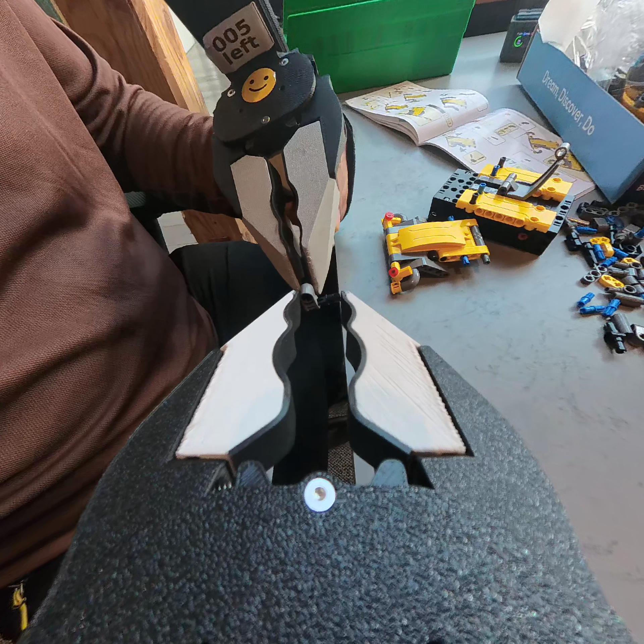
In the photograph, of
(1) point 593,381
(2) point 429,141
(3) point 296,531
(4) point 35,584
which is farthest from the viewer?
(2) point 429,141

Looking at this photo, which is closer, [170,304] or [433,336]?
[433,336]

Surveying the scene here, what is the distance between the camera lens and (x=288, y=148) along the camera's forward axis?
0.16 m

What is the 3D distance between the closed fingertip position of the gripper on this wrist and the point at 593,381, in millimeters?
187

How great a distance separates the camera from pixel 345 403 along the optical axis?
0.625 feet

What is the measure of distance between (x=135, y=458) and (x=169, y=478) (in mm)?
11

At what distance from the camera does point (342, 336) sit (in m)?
0.21

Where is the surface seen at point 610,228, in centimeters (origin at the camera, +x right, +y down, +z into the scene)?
(25.3, -8.2, 23.7)

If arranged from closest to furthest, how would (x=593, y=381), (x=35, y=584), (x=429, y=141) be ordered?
1. (x=593, y=381)
2. (x=35, y=584)
3. (x=429, y=141)

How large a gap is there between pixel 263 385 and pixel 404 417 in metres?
0.04

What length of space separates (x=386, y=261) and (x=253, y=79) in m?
0.17

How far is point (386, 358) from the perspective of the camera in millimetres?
91

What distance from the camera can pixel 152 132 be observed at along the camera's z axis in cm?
29.2

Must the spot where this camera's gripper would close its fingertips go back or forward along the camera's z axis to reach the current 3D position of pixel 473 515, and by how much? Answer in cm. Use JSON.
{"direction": "back", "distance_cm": 10.4}

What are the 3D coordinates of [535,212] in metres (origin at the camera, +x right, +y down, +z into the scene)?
(0.174, -0.089, 0.220)

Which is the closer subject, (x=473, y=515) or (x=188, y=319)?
(x=473, y=515)

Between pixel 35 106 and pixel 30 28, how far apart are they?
0.265 ft

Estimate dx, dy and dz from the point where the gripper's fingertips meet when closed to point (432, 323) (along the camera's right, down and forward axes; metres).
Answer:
(0.087, 0.015, 0.059)

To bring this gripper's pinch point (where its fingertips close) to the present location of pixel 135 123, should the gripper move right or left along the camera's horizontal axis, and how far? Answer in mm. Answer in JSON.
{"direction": "left", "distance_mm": 202}

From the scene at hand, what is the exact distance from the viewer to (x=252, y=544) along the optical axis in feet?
0.15

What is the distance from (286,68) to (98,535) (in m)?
0.23

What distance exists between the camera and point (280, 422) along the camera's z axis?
2.73 inches

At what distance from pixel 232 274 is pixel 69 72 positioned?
0.801ft

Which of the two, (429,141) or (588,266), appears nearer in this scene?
(588,266)

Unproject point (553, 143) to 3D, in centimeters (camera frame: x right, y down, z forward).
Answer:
(27.4, -21.1, 31.9)

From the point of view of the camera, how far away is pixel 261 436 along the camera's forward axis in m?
0.07

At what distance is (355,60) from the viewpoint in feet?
1.44
